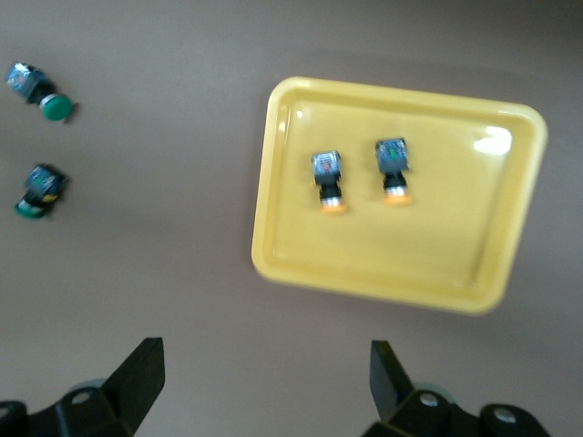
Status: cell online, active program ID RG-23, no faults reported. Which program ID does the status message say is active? The active program ID is RG-23.
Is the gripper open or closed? The gripper is open.
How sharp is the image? Slightly blurry and soft.
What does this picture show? A yellow tray holding two small objects with orange ends sits on a grey surface, with two similar green-ended objects to its left and black gripper fingers at the bottom edge.
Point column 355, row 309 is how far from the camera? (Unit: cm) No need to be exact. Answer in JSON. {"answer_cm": 51}
